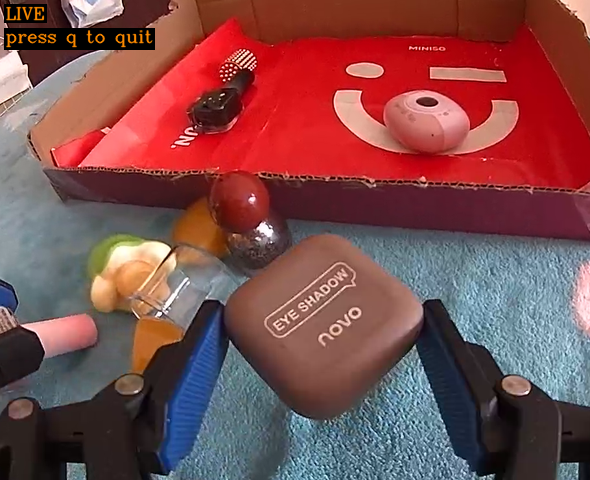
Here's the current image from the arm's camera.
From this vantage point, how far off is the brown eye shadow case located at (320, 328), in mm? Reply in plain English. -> Around 104 mm.
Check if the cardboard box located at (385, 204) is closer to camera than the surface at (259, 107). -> yep
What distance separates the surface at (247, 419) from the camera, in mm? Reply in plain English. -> 143 mm or so.
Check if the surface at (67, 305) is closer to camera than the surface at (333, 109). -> yep
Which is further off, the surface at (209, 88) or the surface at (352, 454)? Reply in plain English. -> The surface at (209, 88) is more distant.
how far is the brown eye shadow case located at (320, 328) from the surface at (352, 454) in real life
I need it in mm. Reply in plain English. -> About 60 mm.
